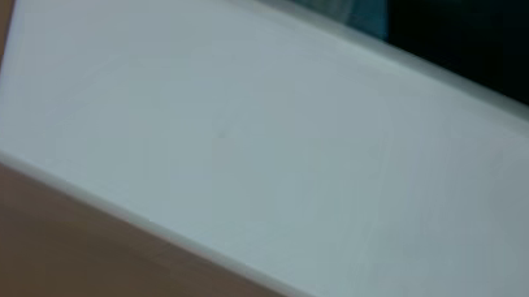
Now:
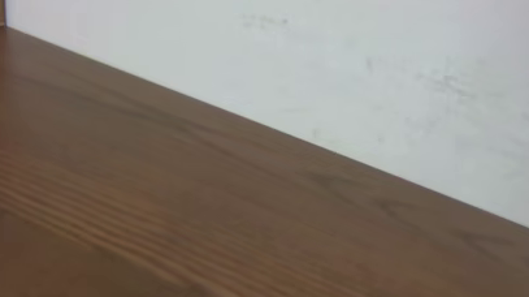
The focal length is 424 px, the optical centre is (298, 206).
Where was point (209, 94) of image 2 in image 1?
[170, 231]
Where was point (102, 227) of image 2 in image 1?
out of view
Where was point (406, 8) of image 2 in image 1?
[353, 172]
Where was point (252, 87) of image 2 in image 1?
[212, 228]
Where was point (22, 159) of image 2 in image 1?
out of view
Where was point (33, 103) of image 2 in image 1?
out of view
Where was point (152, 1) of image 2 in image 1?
[127, 146]
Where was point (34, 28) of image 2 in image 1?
[9, 157]
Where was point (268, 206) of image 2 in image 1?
out of view
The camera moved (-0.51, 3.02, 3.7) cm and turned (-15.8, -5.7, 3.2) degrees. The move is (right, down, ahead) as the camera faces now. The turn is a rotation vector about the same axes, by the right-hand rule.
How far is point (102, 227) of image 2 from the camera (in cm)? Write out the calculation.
Same point in image 1: out of view, so can't triangulate
Estimated depth ≈ 35.0 cm
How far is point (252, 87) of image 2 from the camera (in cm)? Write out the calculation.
Same point in image 1: (212, 228)
Lens distortion: small
With the camera's turn undone = (212, 228) rotated by (15.8, 5.7, -3.2) degrees = (252, 114)
Disparity in y = 114 - 87 = 27 px
Pixels from centre = 114 - 206 = -92 px
Depth = (focal length * move down - pixels from centre * move ahead) / disparity = (424 * 3.02 - (-92) * 3.7) / 27 = (1280.48 - (-340.4)) / 27 = 1620.88 / 27 = 60.0 cm
